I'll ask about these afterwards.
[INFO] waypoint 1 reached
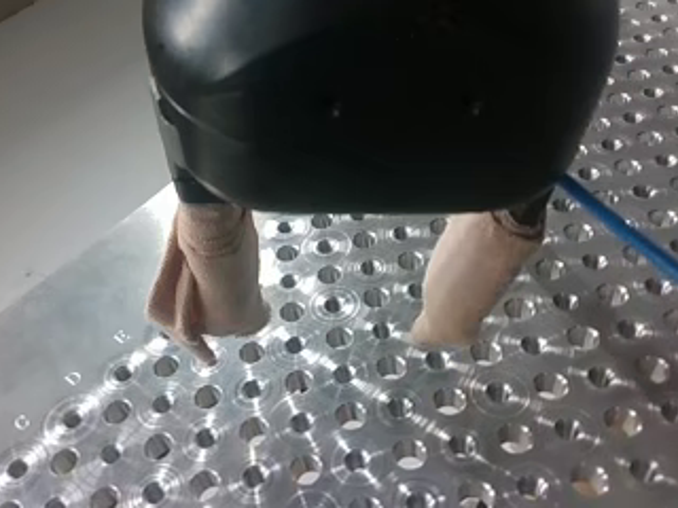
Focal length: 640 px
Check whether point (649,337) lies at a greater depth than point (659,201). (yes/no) No.
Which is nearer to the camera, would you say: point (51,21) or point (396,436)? point (396,436)
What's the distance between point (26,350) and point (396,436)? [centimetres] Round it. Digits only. 13
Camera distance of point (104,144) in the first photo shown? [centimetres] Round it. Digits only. 157
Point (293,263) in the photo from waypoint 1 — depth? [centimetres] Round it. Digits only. 23
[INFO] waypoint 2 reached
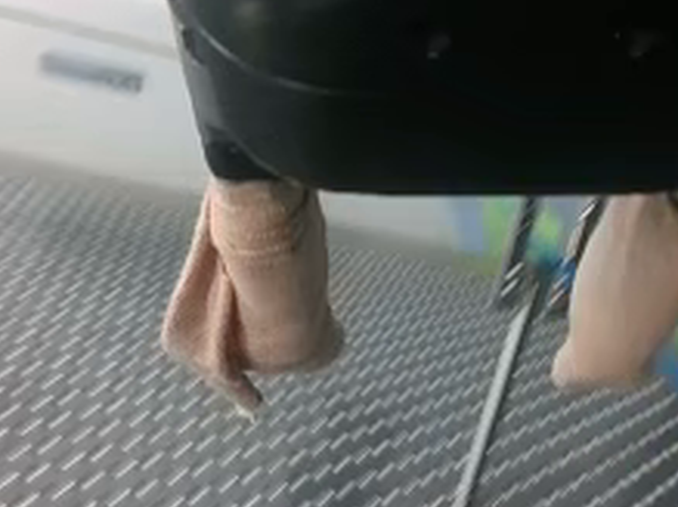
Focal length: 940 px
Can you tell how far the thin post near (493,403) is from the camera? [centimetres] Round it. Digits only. 37
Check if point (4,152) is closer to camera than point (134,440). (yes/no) No.
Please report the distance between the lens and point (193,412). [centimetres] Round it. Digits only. 43
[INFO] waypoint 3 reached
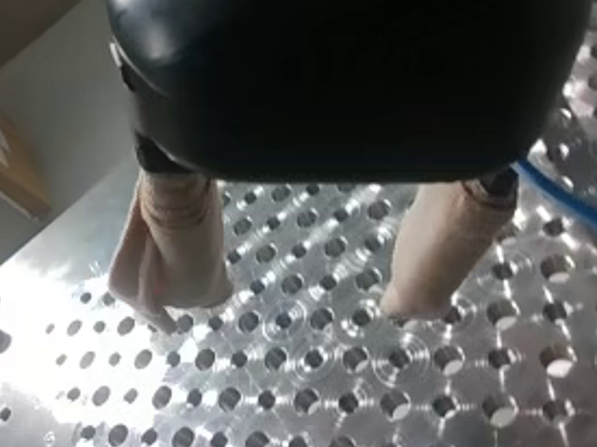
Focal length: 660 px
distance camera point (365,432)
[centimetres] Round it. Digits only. 19
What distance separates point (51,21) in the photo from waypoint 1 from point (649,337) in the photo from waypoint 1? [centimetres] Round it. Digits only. 235
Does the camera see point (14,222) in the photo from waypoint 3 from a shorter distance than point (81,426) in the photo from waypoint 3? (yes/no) No.
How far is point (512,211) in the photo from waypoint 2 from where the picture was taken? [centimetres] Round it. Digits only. 82
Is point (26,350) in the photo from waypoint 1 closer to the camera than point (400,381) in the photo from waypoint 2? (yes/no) Yes.
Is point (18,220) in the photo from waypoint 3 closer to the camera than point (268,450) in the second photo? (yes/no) No.
